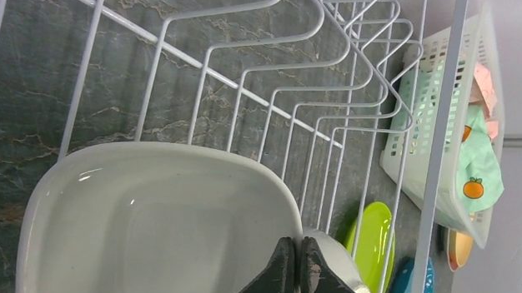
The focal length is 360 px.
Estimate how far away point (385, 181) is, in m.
0.508
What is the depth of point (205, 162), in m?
0.154
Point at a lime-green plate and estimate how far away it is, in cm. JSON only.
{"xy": [368, 260], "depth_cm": 46.3}
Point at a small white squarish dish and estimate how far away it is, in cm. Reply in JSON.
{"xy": [158, 218], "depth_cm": 16.8}
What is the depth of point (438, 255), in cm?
80.5
